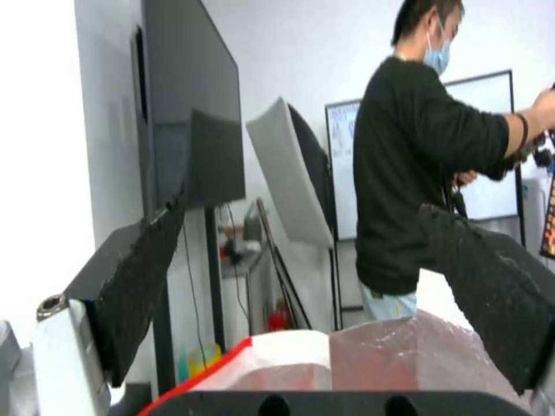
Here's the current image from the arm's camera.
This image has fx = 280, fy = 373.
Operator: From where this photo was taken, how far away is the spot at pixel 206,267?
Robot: 130.8 centimeters
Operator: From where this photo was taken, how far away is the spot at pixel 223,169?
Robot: 117.0 centimeters
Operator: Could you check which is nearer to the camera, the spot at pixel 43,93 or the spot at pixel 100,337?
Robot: the spot at pixel 100,337
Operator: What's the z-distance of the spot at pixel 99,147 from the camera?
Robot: 73.7 centimeters
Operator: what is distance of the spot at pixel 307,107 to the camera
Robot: 290.3 centimeters
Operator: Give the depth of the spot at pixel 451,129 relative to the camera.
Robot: 79.9 centimeters
